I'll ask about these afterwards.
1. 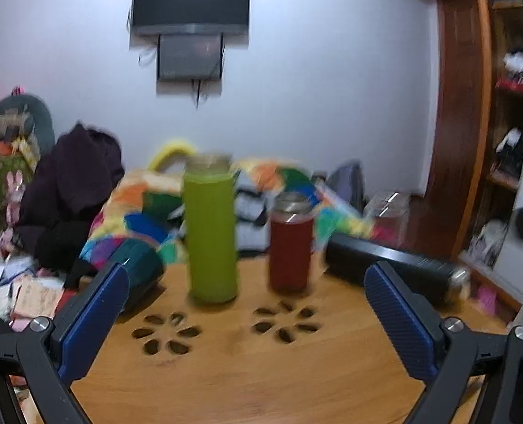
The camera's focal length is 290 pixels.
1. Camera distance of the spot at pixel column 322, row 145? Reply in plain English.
6.7 feet.
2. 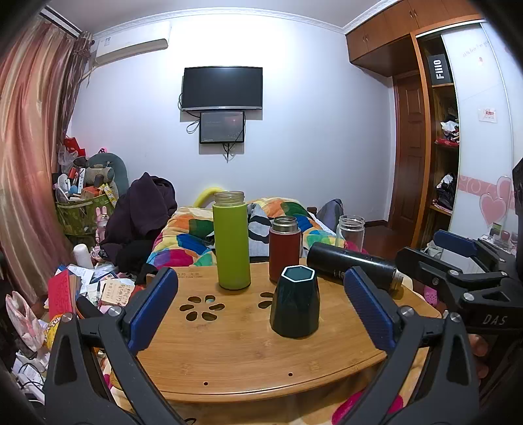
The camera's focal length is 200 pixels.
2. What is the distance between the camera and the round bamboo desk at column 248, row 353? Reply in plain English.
Its depth is about 0.7 feet.
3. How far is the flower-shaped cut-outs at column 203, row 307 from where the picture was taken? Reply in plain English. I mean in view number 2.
That's 1.0 feet.
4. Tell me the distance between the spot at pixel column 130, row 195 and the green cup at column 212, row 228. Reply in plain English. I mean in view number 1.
Just about 2.1 feet.
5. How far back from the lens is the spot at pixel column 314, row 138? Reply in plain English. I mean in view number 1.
6.6 feet from the camera.
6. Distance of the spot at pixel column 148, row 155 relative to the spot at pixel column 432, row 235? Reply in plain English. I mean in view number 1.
About 7.0 feet.
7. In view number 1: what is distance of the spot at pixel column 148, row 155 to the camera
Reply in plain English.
I'd estimate 5.7 feet.
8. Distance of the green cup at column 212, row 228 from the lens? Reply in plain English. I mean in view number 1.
That's 1.0 feet.
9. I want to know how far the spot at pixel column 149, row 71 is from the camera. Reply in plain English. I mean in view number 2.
I'd say 4.6 feet.
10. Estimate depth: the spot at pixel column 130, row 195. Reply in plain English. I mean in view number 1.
The camera is 2.8 feet from the spot at pixel column 130, row 195.
